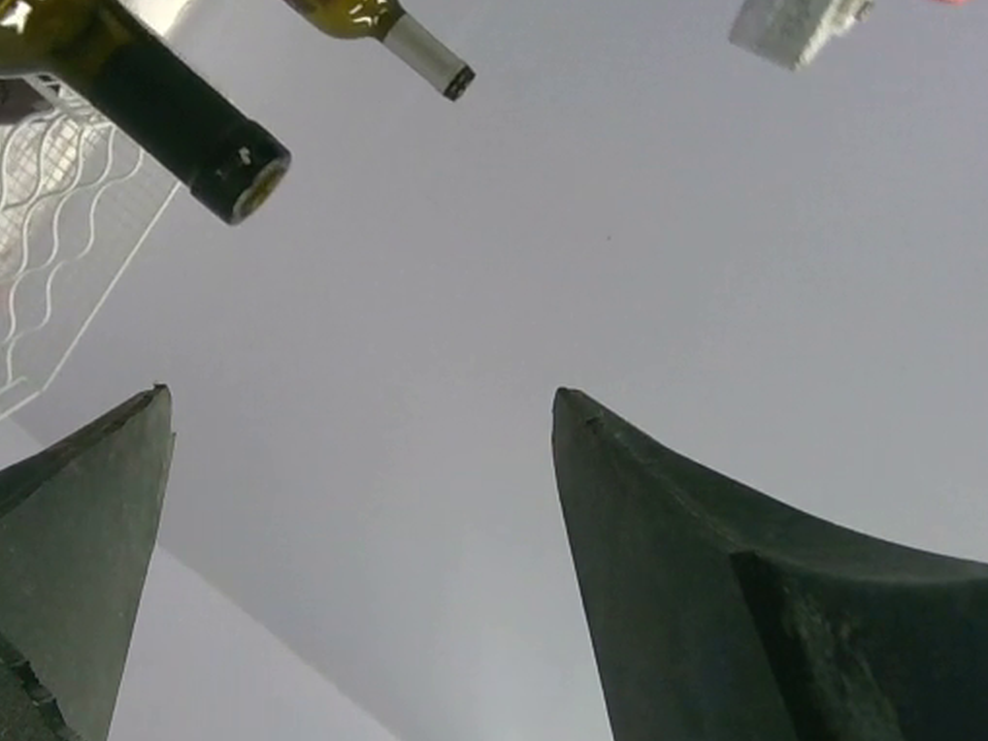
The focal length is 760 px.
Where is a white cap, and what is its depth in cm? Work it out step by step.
Position in the image: (408, 39)
Opposite edges: (392, 26), (465, 87)
Size in the image = sqrt((465 - 392)**2 + (87 - 26)**2) = 95 px
True size ~ 6.9 cm
Depth = focal length * true size / size in the image = 760 * 6.9 / 95 = 55.2 cm
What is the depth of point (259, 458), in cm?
89.6
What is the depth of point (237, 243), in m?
0.853
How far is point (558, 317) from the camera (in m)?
0.816
